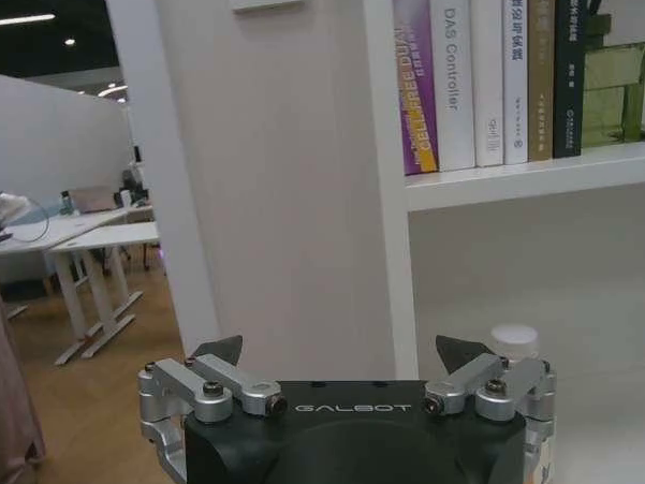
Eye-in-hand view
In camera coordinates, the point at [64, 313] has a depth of 3.29m.
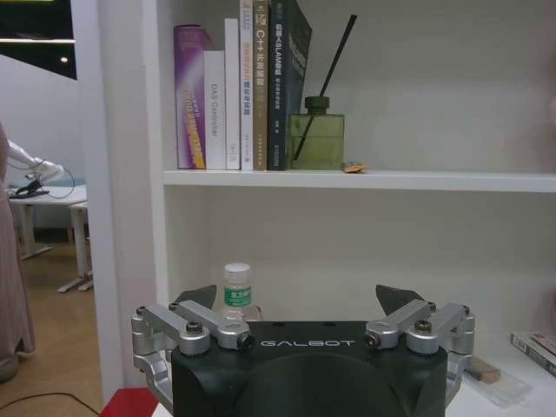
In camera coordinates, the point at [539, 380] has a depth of 0.58m.
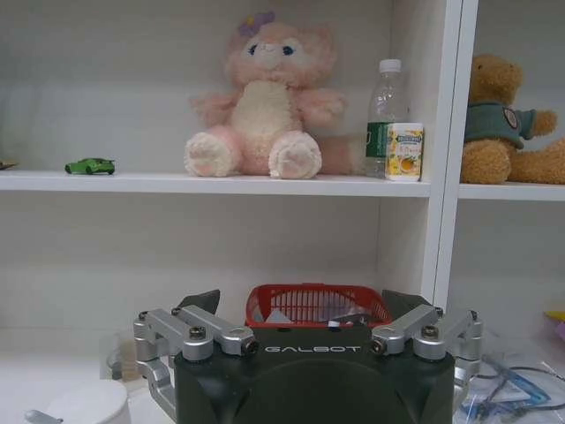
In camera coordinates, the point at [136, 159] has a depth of 0.69m.
